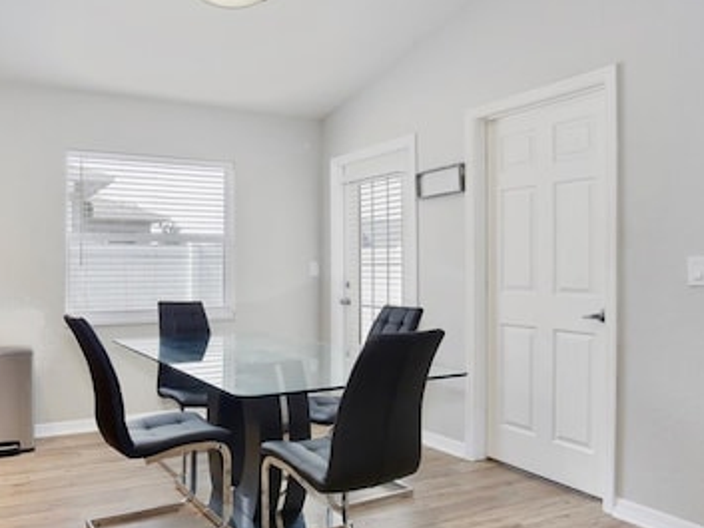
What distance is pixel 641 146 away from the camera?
3038 millimetres

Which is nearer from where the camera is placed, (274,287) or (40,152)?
(40,152)

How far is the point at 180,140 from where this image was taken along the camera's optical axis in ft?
14.7

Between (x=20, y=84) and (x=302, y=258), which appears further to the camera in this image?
(x=302, y=258)

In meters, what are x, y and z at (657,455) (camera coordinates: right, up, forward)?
(1.31, -0.84, 2.99)

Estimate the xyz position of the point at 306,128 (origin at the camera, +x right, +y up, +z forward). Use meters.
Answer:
(-0.39, 1.11, 5.08)

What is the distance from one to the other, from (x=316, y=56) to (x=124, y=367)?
251cm

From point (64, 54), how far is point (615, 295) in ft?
10.8

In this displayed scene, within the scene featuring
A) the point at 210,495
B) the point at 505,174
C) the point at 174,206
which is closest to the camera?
the point at 210,495

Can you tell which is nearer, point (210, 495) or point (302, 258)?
point (210, 495)

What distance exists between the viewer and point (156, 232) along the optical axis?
4.39 m

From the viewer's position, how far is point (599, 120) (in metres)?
3.27

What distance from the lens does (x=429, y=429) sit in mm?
4113

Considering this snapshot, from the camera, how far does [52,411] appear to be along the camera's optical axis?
392 centimetres

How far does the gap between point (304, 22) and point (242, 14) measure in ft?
1.28

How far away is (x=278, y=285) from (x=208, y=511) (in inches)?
93.6

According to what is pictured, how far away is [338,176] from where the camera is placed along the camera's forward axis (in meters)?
4.95

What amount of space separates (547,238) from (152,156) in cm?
267

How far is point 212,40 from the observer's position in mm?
3729

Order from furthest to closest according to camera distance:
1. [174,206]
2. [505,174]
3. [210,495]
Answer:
[174,206], [505,174], [210,495]

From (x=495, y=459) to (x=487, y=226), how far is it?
1364 mm

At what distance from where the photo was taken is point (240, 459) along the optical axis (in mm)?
2834

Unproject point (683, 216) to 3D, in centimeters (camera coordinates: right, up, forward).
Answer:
(137, 20, 290)
